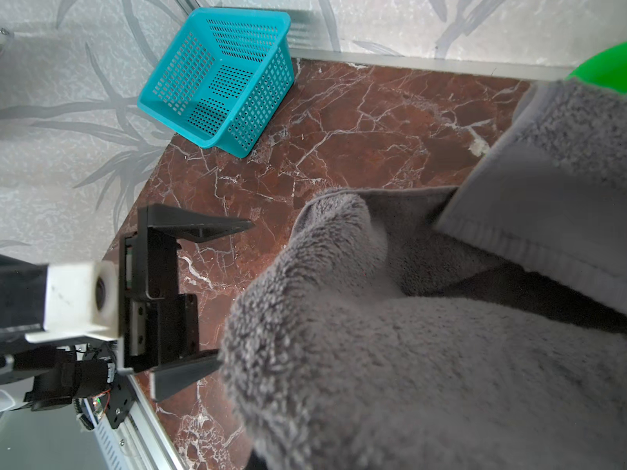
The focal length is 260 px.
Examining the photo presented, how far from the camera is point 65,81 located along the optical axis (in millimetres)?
525

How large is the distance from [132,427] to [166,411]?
3.43 inches

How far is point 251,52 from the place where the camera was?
59.5 centimetres

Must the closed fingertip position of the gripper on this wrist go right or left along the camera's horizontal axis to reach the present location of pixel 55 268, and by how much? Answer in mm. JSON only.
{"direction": "left", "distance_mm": 115}

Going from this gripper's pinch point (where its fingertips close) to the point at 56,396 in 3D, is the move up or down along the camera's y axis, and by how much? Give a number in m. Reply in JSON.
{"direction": "down", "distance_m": 0.200}

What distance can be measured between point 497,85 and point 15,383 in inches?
31.74

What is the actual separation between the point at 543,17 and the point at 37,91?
86.0 cm

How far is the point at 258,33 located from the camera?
1.749 ft

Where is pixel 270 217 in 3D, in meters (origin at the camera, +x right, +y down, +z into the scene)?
(-0.081, -0.028, 0.477)

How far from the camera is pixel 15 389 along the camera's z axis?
1.161ft

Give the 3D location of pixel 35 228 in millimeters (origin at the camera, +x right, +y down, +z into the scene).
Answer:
(-664, -14, 574)

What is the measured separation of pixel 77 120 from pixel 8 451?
768 millimetres

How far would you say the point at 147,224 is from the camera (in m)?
0.194

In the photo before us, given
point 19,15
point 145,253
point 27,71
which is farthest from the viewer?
point 27,71

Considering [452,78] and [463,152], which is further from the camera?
[452,78]

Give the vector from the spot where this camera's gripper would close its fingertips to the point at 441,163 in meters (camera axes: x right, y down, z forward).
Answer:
(0.185, -0.144, 0.296)

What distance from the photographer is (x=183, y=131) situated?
19.05 inches

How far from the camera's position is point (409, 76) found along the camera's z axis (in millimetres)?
451

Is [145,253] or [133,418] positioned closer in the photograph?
[145,253]

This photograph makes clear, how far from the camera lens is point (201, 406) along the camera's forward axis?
0.419 metres

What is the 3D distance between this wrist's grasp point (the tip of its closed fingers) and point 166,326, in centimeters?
16.2

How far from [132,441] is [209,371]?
1.458 feet

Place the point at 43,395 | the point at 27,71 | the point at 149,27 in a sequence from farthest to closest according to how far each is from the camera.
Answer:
the point at 149,27 > the point at 27,71 > the point at 43,395

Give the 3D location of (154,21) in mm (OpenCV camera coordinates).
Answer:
(-386, -483, 611)

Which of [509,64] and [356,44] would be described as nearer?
[509,64]

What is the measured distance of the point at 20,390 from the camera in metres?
0.359

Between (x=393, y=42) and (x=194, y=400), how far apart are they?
668 mm
